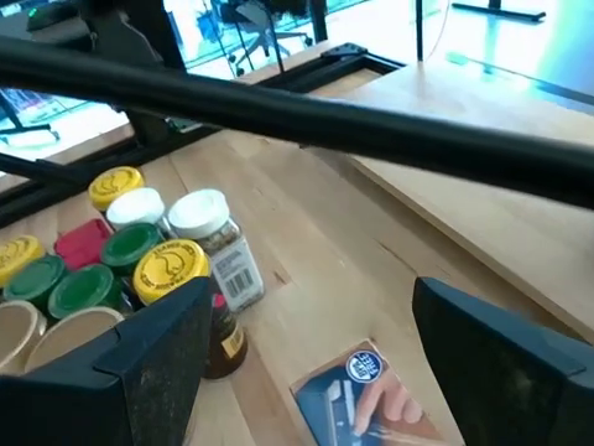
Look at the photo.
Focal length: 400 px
Would you say point column 222, row 363 lies more than 14 cm from where the camera is? Format: JSON

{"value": true}

Camera-to-point column 339, row 337 range? I need it in centimetres. Format: JSON

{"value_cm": 31.1}

What's the z-distance of point column 68, row 242 from the camera? I need it in centimetres. Format: JSON

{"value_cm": 33.9}

